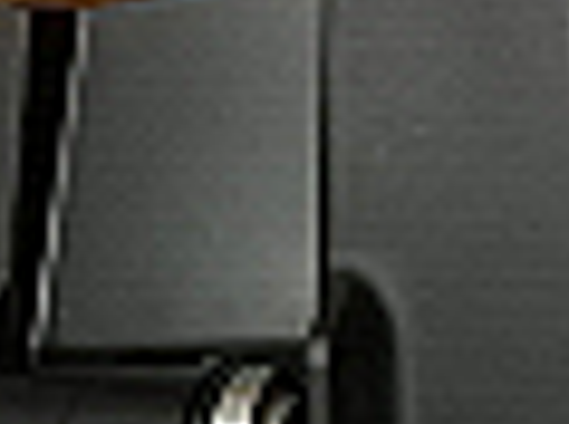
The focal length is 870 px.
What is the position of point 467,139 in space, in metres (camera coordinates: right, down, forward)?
(0.088, -0.034, 0.424)

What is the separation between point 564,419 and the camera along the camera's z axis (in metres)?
0.374

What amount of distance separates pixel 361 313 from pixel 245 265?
90mm

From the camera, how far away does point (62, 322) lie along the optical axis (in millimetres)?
505

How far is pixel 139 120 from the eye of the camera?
538 millimetres

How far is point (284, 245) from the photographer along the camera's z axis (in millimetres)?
470

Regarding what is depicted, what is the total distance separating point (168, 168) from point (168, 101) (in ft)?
0.146

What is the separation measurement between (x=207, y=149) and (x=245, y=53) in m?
0.063

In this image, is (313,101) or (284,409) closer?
(284,409)

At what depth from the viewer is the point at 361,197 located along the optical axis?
1.410 ft

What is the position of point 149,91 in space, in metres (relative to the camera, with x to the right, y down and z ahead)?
(-0.083, -0.074, 0.542)

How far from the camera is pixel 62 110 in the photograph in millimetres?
553

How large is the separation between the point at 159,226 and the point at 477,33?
20.5cm

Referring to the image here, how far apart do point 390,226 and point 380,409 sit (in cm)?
8.8

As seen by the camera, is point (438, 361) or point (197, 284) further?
point (197, 284)

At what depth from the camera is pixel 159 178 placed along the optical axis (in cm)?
52.0

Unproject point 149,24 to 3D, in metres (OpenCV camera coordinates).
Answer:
(-0.085, -0.118, 0.559)

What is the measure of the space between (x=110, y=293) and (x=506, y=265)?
8.96 inches

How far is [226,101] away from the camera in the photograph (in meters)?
0.521

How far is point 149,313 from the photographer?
0.489m
